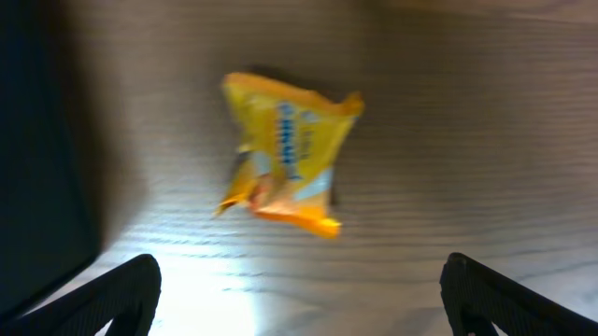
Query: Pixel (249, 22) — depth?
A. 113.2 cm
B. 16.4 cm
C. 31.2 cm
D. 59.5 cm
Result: B. 16.4 cm
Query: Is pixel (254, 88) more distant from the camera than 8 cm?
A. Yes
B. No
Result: A. Yes
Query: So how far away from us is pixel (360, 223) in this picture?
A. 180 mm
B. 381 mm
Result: A. 180 mm
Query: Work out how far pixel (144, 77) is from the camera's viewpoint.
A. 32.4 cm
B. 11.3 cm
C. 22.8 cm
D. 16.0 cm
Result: D. 16.0 cm
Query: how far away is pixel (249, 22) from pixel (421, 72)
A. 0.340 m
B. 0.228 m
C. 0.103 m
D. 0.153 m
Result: C. 0.103 m
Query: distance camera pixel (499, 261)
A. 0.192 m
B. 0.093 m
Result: A. 0.192 m
